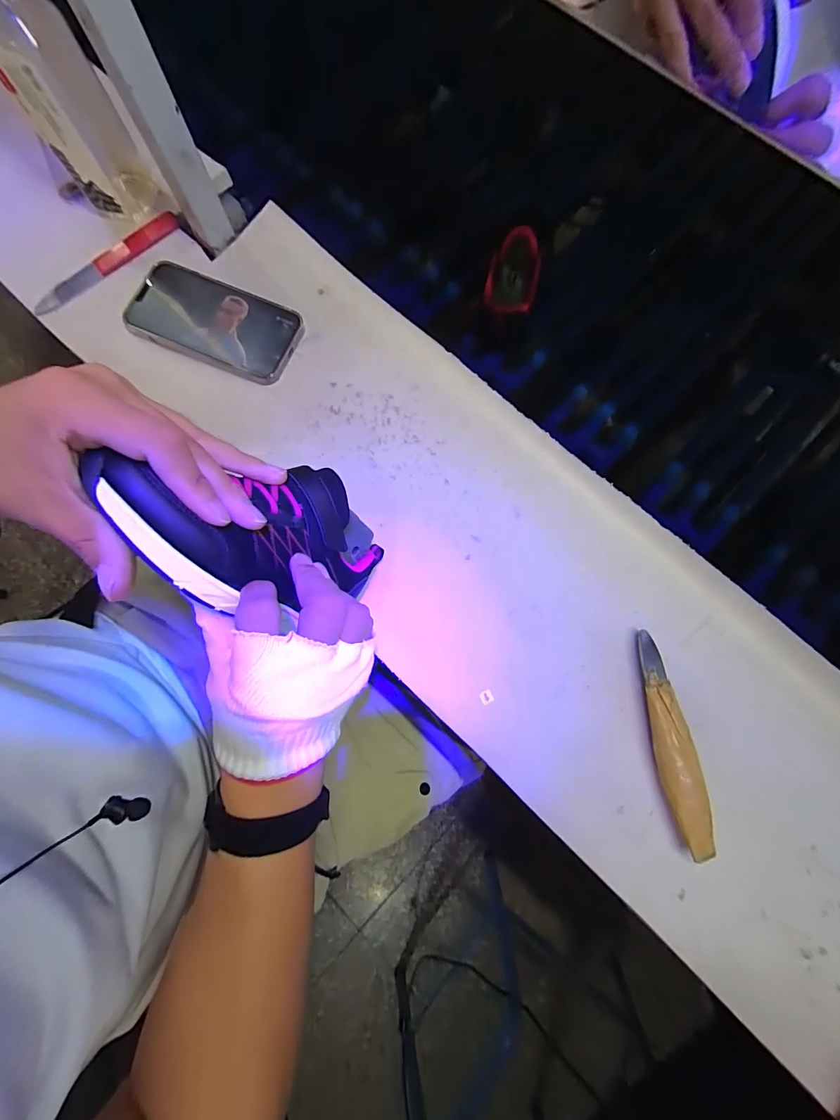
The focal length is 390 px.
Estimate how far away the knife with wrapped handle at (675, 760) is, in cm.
31.0
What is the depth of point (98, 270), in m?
0.40
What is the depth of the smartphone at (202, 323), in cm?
38.9
